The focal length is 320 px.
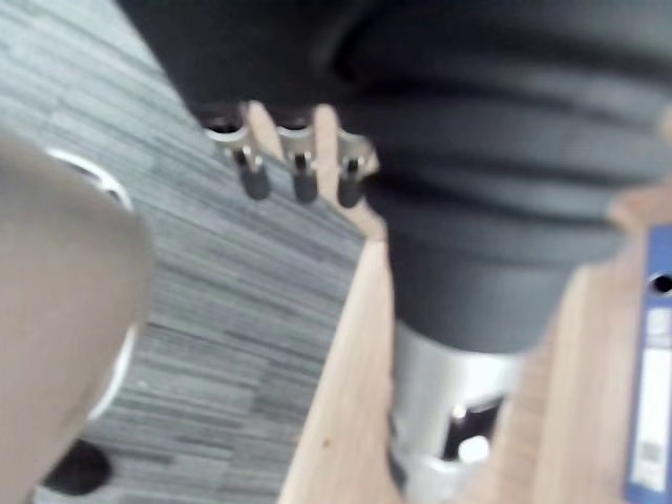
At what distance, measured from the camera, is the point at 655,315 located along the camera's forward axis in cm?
35.2

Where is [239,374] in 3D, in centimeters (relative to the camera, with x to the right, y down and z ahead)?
(-18.9, 21.0, 57.9)

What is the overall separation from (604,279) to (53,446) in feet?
1.494

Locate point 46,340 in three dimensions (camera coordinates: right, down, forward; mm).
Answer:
(-86, 24, 92)

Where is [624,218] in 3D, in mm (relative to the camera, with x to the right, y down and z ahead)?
(320, -45, 362)

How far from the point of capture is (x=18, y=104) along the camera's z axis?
47.3cm

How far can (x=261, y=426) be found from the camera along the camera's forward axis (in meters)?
0.588

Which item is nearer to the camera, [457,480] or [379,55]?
[379,55]

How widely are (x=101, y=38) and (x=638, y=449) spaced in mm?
936

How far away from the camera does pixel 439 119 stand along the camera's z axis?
0.135 feet

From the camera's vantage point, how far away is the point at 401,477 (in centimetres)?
7.9

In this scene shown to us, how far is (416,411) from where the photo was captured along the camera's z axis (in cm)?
7.0

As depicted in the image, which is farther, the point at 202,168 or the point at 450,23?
the point at 202,168

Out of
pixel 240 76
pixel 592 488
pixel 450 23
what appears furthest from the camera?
pixel 592 488

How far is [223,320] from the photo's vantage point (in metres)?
0.576

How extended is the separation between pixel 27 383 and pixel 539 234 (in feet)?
0.426

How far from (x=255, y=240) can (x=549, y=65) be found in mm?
615

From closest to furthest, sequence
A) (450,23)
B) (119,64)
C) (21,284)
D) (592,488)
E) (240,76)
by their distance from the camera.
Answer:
(450,23), (240,76), (21,284), (592,488), (119,64)

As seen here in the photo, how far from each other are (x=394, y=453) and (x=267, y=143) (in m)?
0.597

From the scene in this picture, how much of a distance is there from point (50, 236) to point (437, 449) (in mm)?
121

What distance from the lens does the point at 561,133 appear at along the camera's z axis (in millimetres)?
40

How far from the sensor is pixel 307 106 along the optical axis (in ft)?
0.221

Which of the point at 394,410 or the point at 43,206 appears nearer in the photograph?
the point at 394,410
